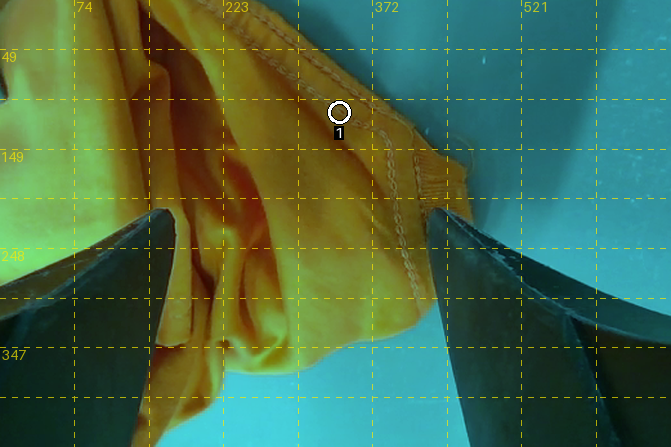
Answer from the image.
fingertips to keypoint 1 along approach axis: 0.023 m.
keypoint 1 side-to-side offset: Right by 0.012 m.
